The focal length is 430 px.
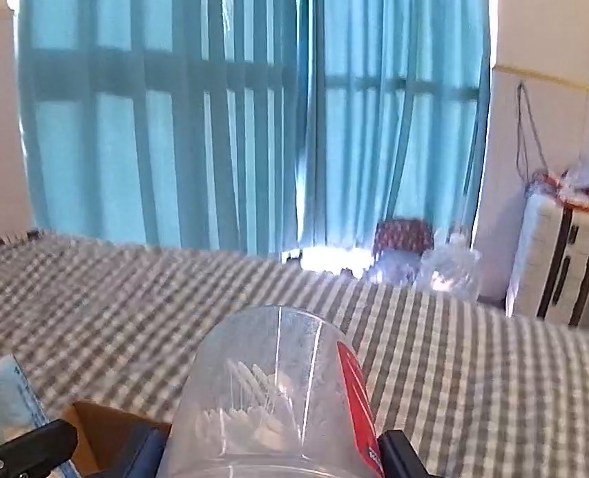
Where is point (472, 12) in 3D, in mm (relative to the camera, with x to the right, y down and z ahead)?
(876, -1167, 1777)

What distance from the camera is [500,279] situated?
201.1 centimetres

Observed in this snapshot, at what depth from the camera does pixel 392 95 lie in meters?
2.081

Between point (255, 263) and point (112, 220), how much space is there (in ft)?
2.167

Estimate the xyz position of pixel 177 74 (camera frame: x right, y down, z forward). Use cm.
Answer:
(-34.7, -52.1, 121.8)

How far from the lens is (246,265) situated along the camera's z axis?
2.008ft

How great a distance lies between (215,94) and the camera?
1.420 m

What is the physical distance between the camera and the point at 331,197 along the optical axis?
233.4cm

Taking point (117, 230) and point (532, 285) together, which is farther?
point (532, 285)

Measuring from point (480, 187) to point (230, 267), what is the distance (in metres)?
1.713

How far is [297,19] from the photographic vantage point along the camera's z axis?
1984mm

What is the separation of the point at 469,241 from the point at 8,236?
200.2 centimetres

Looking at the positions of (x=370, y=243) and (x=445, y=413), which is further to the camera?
(x=370, y=243)

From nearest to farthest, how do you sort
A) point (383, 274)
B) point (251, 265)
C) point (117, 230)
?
1. point (251, 265)
2. point (117, 230)
3. point (383, 274)

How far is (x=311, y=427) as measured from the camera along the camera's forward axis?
0.086m

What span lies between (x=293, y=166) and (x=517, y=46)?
4.295ft

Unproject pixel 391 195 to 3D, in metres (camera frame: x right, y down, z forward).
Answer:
(0.519, -0.244, 2.249)

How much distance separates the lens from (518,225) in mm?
1901

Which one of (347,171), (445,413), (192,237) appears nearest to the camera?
(445,413)

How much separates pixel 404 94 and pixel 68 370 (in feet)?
6.750

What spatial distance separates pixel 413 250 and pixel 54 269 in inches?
69.88

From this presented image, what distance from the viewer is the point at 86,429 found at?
0.246 m

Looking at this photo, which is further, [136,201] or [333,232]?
[333,232]
